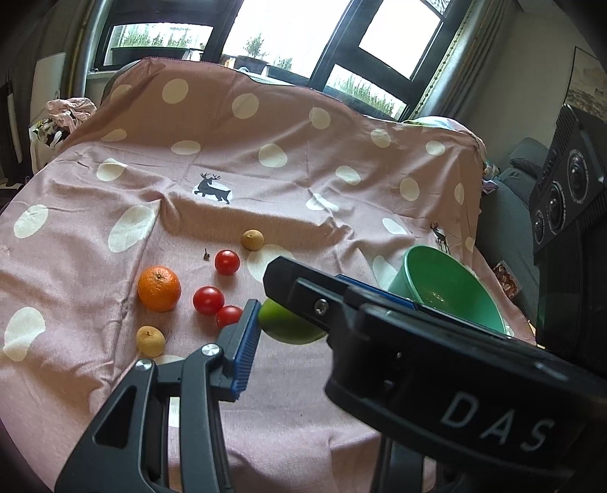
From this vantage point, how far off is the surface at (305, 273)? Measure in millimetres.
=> 86mm
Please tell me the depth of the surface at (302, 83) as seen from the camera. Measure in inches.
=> 40.3in
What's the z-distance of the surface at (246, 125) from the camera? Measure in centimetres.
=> 48.4cm
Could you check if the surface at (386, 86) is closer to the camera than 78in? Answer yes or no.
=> Yes
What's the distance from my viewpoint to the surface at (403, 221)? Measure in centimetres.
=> 55.7cm
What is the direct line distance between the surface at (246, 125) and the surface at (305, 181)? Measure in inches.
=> 8.1in
